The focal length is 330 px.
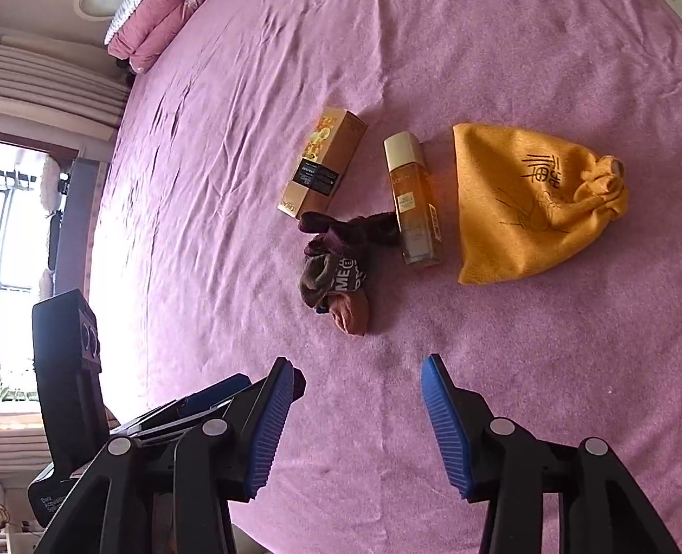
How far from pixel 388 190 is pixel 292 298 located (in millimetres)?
160

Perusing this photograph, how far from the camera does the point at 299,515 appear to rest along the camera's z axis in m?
0.33

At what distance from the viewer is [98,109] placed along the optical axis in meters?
1.53

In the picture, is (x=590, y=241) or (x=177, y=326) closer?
(x=590, y=241)

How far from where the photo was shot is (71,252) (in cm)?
153.2

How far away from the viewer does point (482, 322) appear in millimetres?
240

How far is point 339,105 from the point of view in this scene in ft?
1.19

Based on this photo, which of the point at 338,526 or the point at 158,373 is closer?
the point at 338,526

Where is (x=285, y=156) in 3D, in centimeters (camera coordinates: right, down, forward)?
(-7.4, -15.8, 41.4)

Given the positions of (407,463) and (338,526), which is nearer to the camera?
(407,463)

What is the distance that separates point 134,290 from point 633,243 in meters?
0.95

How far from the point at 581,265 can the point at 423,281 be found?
13.1 centimetres

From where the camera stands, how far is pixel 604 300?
18.3 cm

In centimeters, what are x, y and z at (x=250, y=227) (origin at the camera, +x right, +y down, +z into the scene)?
(-12.3, -6.7, 43.8)

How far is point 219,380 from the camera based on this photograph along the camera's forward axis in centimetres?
45.7

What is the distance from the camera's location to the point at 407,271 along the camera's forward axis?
11.23 inches

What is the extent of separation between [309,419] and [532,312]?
0.826ft

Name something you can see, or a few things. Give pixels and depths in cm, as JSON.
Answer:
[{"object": "carton", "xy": [323, 163], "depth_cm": 32.1}, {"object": "sheet", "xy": [521, 25], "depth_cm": 22.5}]
